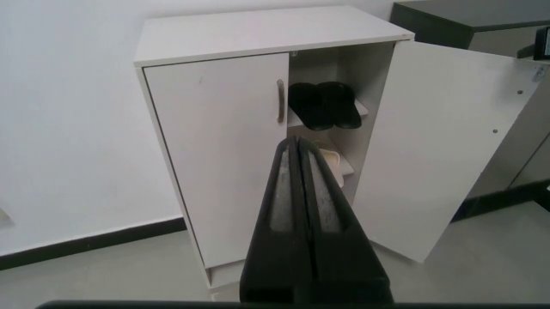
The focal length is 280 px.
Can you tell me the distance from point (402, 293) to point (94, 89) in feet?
3.506

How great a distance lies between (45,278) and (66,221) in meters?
0.211

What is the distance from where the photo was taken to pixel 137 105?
28.54 inches

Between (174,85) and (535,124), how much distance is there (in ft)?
3.436

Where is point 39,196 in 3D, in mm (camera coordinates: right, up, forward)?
(-684, -109, 812)

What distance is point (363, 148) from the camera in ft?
2.451

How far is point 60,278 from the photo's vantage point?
92.1 centimetres

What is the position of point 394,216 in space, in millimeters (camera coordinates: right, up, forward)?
(331, -161, 774)

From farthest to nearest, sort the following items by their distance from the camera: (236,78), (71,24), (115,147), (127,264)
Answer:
(127,264) > (115,147) > (71,24) > (236,78)

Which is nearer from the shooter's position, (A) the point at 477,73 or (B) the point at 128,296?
(A) the point at 477,73

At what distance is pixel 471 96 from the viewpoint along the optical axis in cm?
52.1

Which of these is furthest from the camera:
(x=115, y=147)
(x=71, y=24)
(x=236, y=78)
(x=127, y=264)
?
(x=127, y=264)

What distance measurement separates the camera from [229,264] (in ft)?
3.051

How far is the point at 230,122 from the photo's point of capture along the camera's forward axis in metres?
0.517

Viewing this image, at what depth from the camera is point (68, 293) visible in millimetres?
882

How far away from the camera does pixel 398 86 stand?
0.580 metres

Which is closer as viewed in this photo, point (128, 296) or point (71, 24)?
point (71, 24)

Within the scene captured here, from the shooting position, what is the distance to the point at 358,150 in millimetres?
773

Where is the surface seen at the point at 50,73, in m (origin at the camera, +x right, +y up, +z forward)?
(-0.504, 0.192, 0.628)

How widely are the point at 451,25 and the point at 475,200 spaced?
2.566 feet

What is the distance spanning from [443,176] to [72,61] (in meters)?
0.875

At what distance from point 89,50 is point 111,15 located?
93 mm
